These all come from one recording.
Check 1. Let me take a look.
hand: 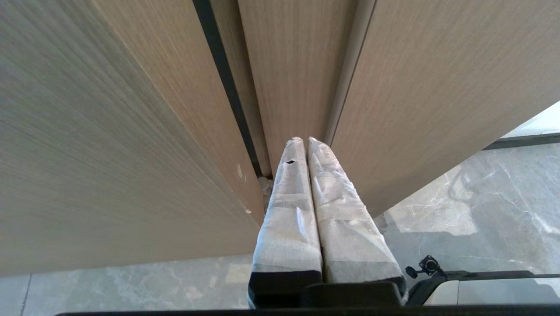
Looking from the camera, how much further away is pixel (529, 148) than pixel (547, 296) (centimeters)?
approximately 31.7cm
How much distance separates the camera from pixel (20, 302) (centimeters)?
approximately 69.8cm
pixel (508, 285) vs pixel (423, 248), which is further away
pixel (423, 248)
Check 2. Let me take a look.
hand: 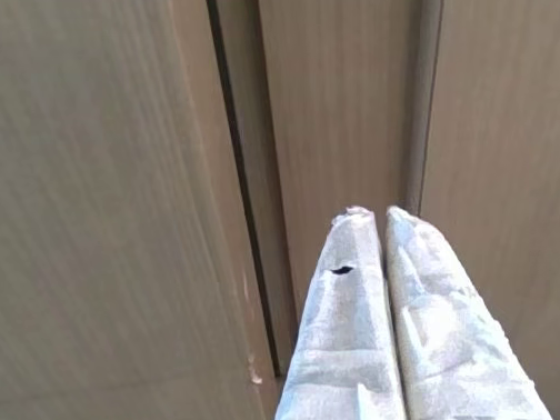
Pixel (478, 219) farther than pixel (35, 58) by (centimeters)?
approximately 11.8cm
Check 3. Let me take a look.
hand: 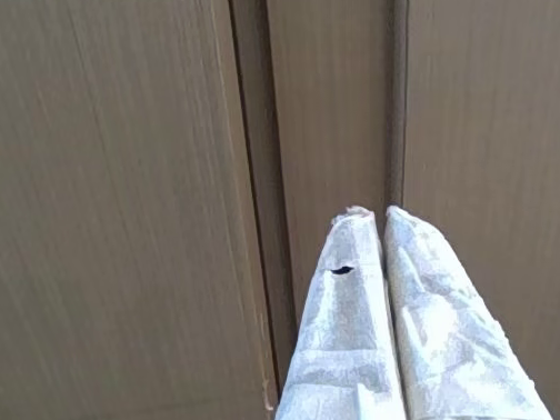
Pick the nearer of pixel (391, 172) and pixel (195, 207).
pixel (195, 207)
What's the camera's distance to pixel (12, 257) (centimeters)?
approximately 32.4cm
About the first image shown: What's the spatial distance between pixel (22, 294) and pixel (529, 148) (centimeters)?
approximately 134.0cm
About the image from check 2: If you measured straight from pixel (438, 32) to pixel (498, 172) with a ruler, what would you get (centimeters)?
approximately 8.0cm
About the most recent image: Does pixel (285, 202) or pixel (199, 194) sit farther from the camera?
pixel (285, 202)
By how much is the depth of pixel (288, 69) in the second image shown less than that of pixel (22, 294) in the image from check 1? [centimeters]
43.5cm
